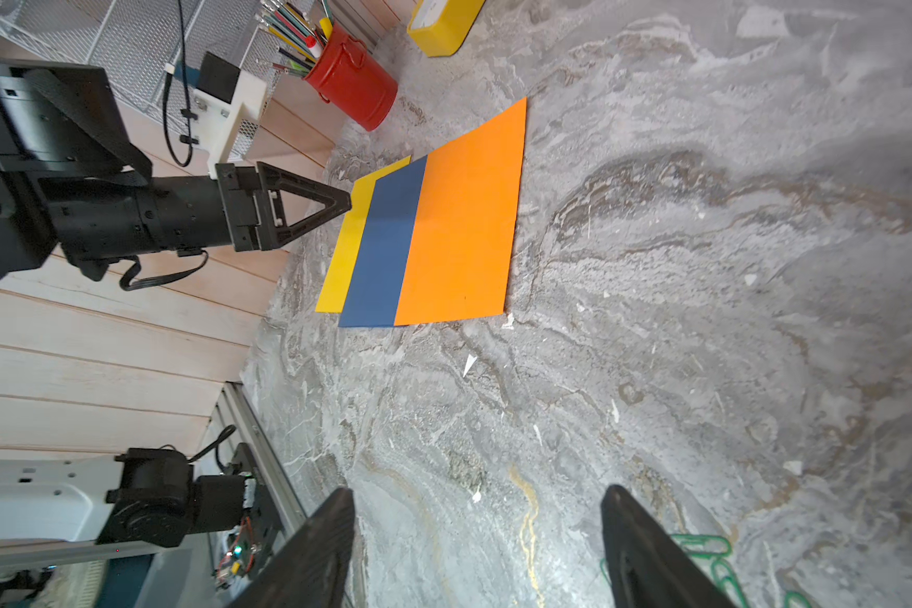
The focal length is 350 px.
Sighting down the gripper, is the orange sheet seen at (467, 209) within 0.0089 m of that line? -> No.
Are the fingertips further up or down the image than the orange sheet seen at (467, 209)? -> Down.
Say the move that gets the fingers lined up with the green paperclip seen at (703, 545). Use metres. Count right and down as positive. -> 0.107, 0.083
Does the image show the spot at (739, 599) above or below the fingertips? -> Below.
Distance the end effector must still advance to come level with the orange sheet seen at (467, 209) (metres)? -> 0.310
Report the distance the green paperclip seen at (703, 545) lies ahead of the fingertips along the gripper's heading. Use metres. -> 0.041
